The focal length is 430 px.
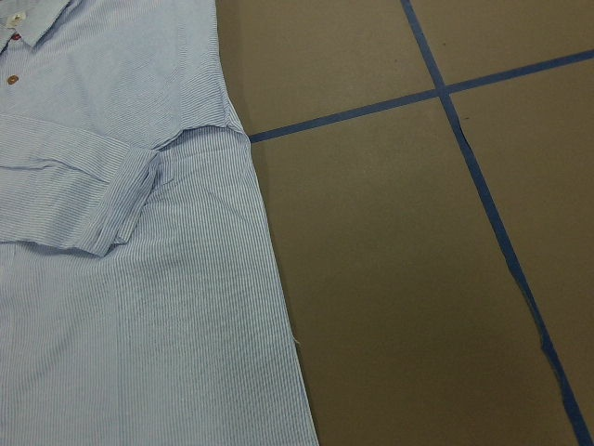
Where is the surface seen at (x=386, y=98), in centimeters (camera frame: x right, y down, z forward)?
(9.1, -12.6, 44.0)

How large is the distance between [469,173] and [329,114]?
15.0 centimetres

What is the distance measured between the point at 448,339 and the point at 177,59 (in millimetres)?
412

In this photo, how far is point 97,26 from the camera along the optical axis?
53.5cm

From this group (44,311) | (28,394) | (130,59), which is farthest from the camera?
(130,59)

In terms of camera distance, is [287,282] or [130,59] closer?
[287,282]

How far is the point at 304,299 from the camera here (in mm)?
375

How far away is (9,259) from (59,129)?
0.494 ft

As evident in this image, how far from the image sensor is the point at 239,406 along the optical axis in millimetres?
346

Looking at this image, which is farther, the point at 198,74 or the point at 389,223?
the point at 198,74

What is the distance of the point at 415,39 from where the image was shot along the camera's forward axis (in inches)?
18.27

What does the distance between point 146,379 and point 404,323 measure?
0.730 feet

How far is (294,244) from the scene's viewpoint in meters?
0.40

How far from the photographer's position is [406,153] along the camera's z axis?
41.4cm

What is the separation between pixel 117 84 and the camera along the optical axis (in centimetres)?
49.4

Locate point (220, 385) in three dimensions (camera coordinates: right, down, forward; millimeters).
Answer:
(-64, 135, 354)

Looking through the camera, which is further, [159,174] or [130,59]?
[130,59]

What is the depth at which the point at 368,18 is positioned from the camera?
1.587 feet

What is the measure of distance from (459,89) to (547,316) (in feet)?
0.76

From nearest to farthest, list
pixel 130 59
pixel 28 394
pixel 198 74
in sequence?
pixel 28 394 → pixel 198 74 → pixel 130 59

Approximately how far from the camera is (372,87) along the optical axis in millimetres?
448

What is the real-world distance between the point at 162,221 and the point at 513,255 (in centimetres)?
32.1

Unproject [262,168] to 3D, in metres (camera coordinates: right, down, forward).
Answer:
(-0.036, -0.053, 0.430)
